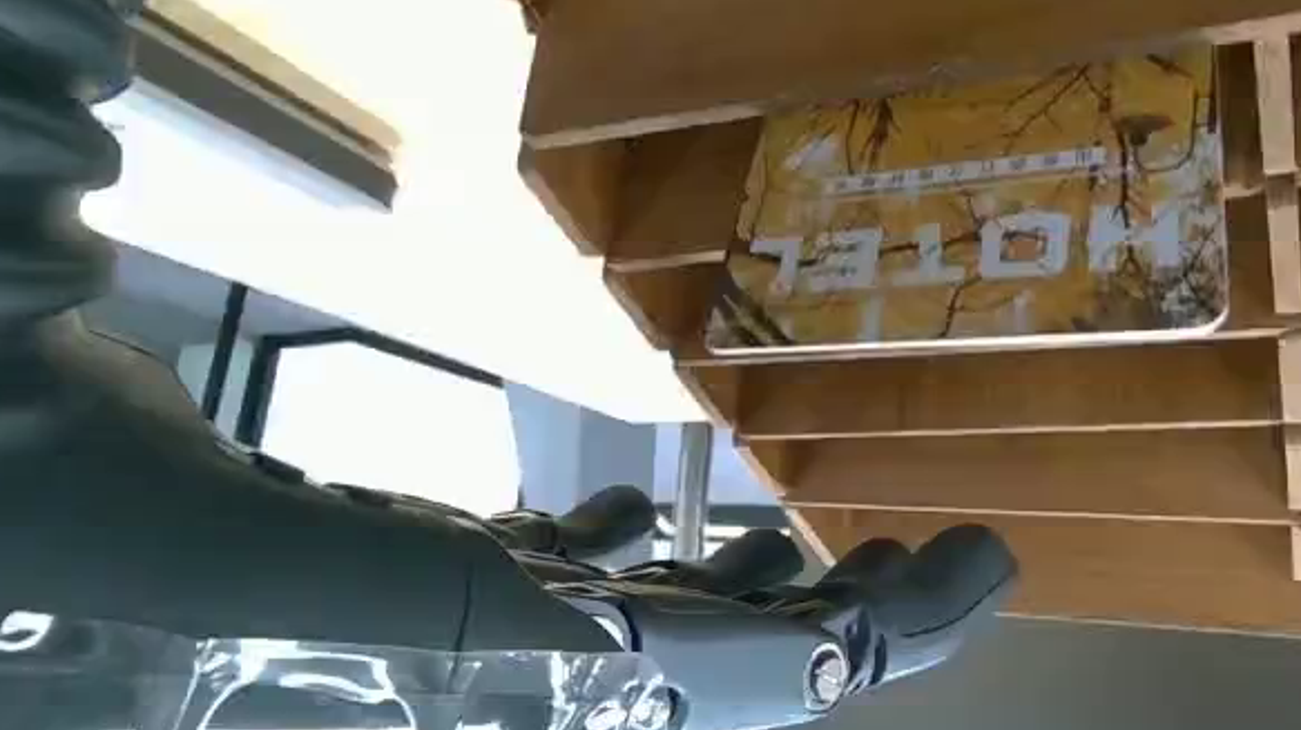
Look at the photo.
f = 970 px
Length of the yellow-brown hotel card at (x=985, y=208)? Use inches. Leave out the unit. 2.0
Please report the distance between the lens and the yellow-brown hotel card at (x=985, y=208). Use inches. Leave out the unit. 3.9
